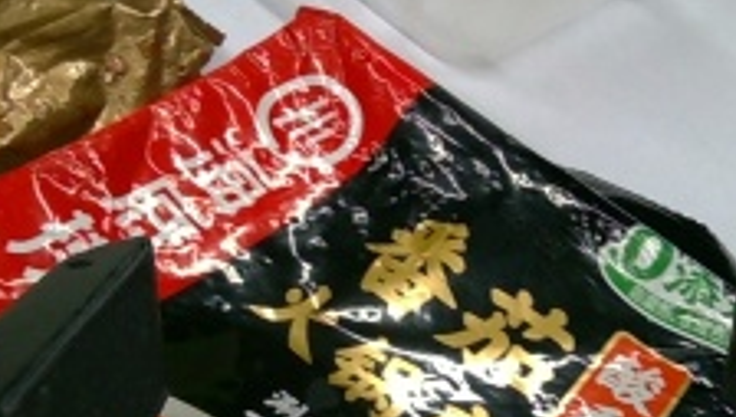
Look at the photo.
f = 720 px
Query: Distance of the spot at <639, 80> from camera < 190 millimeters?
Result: No
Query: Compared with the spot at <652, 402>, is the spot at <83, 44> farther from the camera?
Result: Yes
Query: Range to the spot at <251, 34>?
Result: 239 millimeters
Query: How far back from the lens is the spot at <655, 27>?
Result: 275 millimeters
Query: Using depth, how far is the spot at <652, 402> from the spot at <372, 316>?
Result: 58 millimeters
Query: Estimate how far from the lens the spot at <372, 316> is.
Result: 149 millimeters
